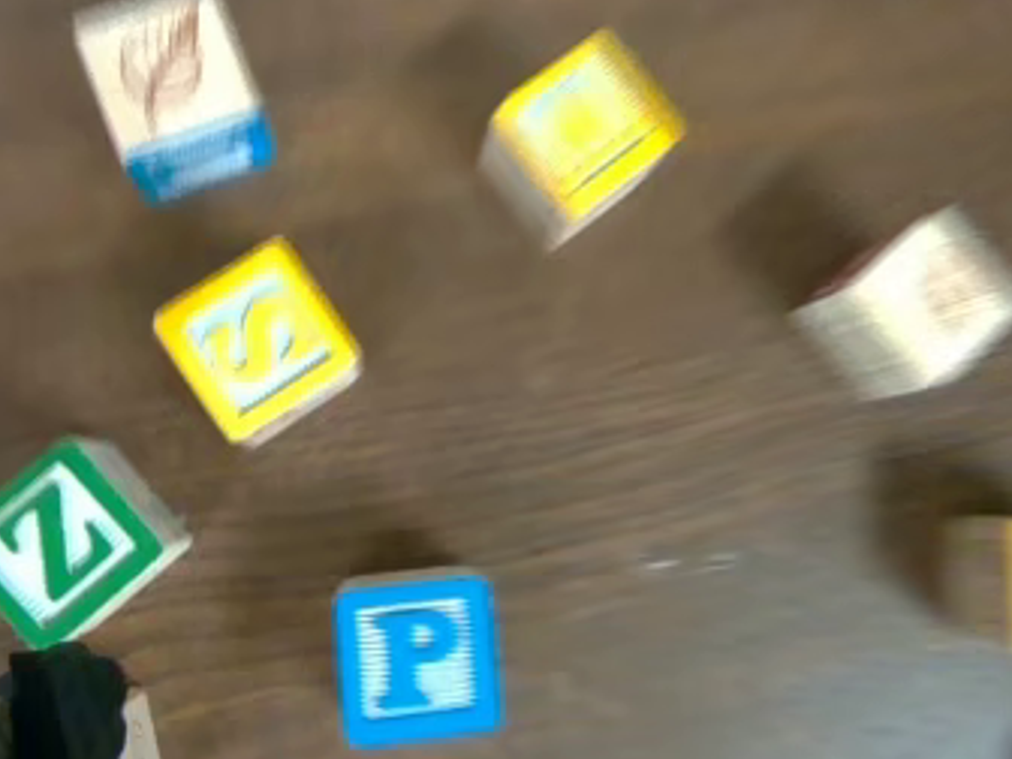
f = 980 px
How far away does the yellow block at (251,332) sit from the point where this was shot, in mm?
about 212 mm

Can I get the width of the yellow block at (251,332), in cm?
about 3.3 cm

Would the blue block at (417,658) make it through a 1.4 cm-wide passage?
nope

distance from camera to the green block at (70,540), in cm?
about 19.7 cm

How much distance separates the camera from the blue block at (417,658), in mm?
about 205 mm

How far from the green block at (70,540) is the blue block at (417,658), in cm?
about 7.4 cm

